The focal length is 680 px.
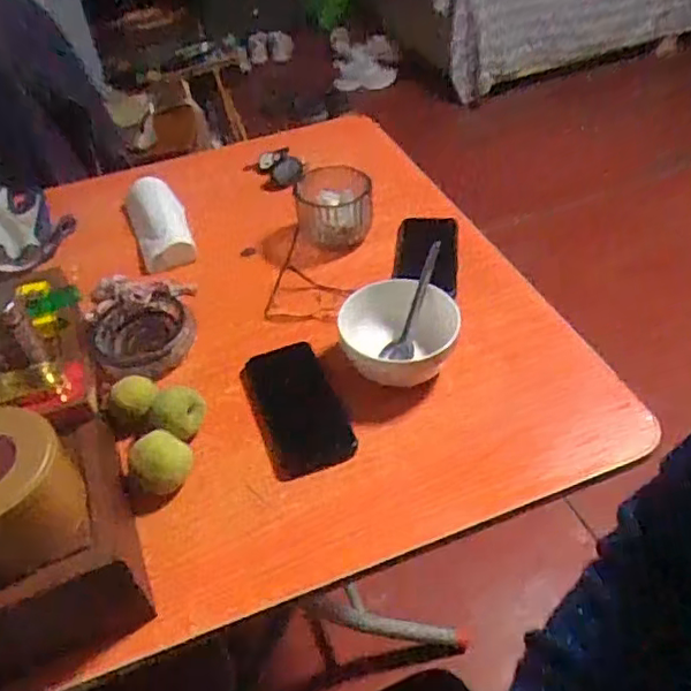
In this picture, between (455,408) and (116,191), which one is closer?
(455,408)

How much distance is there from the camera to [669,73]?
61.0cm

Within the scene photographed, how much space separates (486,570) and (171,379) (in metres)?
0.782

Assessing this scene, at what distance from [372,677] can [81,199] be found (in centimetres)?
89.6

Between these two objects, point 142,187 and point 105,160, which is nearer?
point 142,187

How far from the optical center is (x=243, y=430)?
0.680m

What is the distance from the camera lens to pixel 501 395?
70.2 centimetres

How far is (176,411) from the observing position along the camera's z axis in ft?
2.170

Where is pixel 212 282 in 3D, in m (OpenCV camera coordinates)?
(-0.165, -0.078, 0.851)

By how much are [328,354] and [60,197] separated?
0.544 metres

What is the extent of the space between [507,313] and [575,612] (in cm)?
50.7

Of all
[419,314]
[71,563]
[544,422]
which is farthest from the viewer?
[419,314]

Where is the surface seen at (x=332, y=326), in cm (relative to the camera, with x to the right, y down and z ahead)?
(-1.5, -2.1, 77.3)

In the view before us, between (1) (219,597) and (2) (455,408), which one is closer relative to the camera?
(1) (219,597)

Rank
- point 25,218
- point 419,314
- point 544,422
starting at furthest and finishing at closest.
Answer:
point 25,218 > point 419,314 > point 544,422

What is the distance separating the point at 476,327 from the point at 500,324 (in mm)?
27

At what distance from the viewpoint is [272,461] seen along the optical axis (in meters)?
0.658

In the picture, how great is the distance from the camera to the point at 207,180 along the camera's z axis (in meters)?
1.003

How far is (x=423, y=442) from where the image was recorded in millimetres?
664

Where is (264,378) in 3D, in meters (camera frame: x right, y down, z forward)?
(-0.086, 0.035, 0.721)

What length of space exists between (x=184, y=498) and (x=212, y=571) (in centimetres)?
7.6

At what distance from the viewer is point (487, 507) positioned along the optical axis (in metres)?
0.613

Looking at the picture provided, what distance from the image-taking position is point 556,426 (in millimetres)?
669
